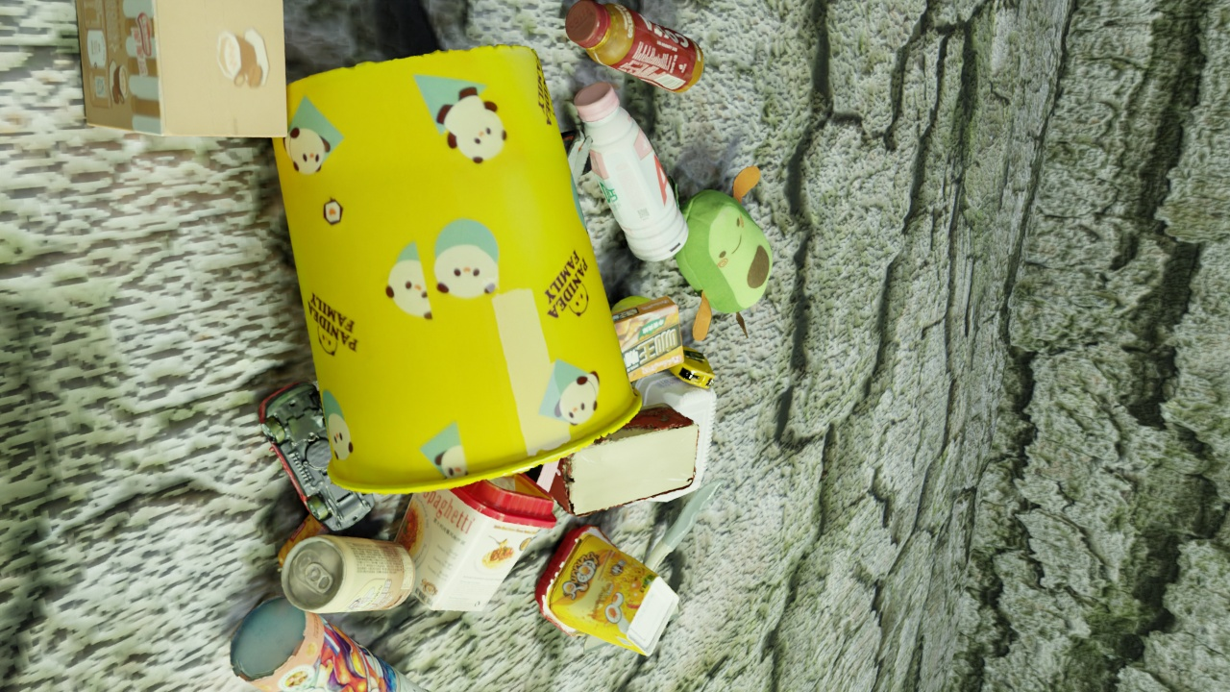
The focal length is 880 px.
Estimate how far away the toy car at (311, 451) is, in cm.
68.1
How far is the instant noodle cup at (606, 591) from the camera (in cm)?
99.8
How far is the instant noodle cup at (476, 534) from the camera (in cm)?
79.9
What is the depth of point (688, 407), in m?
1.064
